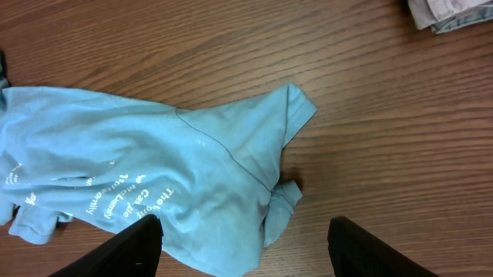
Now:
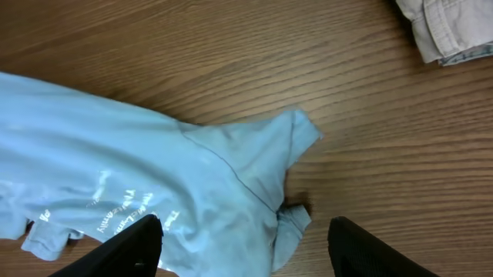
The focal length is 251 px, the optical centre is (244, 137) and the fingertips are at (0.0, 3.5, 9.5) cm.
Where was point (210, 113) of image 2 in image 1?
[198, 89]
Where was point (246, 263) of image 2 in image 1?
[238, 243]
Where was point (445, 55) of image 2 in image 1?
[439, 18]
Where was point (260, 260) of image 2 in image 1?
[253, 239]
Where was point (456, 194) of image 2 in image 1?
[446, 164]
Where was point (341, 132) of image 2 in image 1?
[332, 106]
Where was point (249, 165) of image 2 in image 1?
[243, 144]
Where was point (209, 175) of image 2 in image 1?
[204, 157]
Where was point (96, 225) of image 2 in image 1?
[85, 207]
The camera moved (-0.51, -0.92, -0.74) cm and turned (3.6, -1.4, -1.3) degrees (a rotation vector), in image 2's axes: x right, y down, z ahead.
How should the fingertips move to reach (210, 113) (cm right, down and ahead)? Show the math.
Match in image 1: (198, 89)
Lens distortion: small
Without the rotation = (198, 89) rotated by (-3.6, 1.4, 1.3) degrees = (206, 104)
Disparity in y = 104 - 113 = -9 px, too small to triangulate
Estimated depth ≈ 30.1 cm
Right of the camera = (x - centre x) * depth / focal length = (210 - 244) * 30.1 / 251 = -4.1 cm
Down from the camera = (y - centre y) * depth / focal length = (113 - 137) * 30.1 / 251 = -2.9 cm
Offset = (right, down, depth) - fingertips = (-4.1, -2.9, 30.1) - (0.0, 3.5, 9.5) = (-4.1, -6.4, 20.6) cm
Between the fingers? no
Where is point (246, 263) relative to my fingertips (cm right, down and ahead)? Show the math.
Match in image 1: (238, 243)
Lens distortion: small
Without the rotation = (238, 243) rotated by (-3.6, 1.4, 1.3) degrees = (241, 262)
Disparity in x = 241 - 246 = -5 px, too small to triangulate
Estimated depth ≈ 25.6 cm
Right of the camera ≈ 0.3 cm
Down from the camera ≈ 13.0 cm
Offset = (right, down, depth) - fingertips = (0.3, 13.0, 25.6) - (0.0, 3.5, 9.5) = (0.3, 9.5, 16.1) cm
Between the fingers? no
